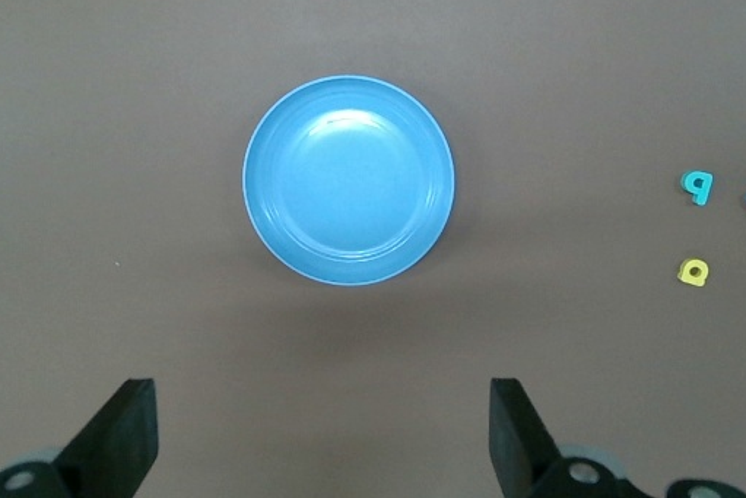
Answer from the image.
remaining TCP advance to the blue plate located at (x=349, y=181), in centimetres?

~38.9 centimeters

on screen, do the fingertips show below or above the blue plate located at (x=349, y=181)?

below

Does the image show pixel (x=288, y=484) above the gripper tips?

no

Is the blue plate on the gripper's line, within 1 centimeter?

no

